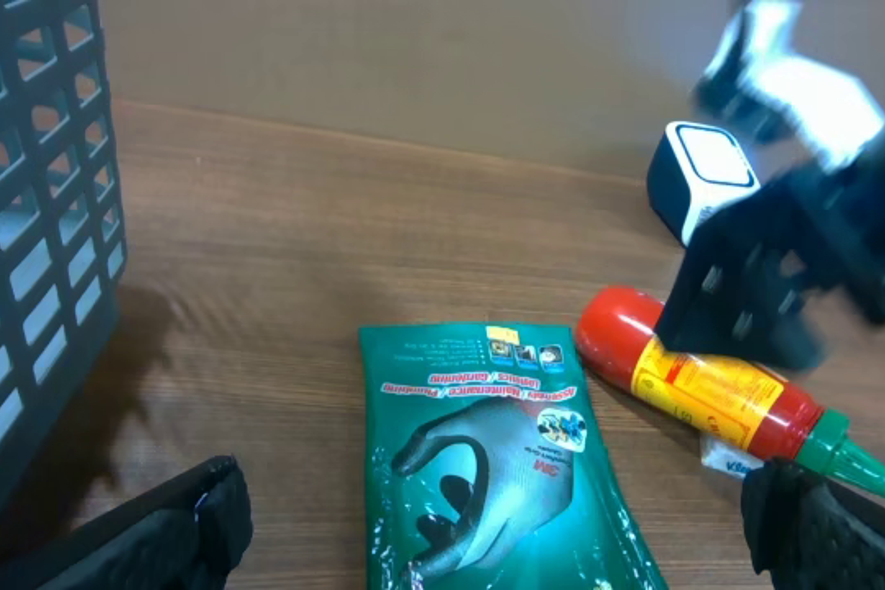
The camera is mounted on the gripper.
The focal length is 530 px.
the glove packet at (497, 513) separation from fingertips	162 mm
Euclidean distance to the printed label at (712, 390) from fingertips	228 mm
